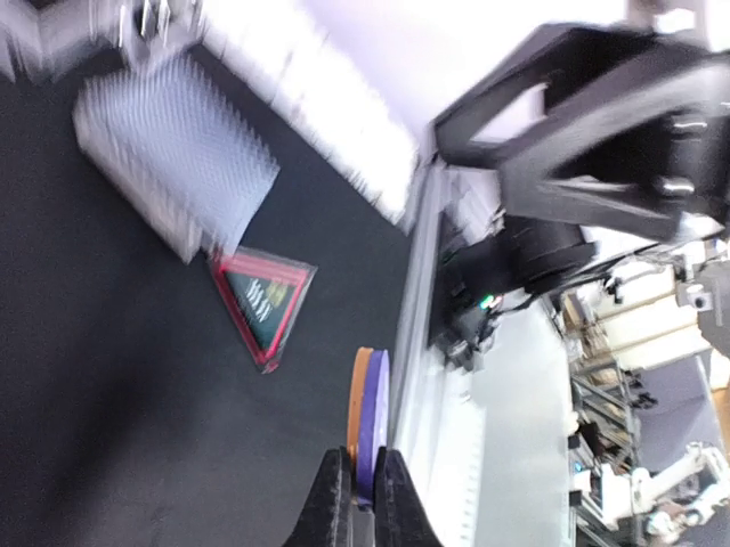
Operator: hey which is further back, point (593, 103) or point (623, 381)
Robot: point (623, 381)
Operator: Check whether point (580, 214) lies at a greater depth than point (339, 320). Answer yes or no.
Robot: no
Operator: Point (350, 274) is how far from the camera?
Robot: 0.278m
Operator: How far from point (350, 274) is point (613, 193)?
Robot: 0.201m
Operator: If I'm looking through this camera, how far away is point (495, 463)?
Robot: 0.353m
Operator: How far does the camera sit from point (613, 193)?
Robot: 0.096m
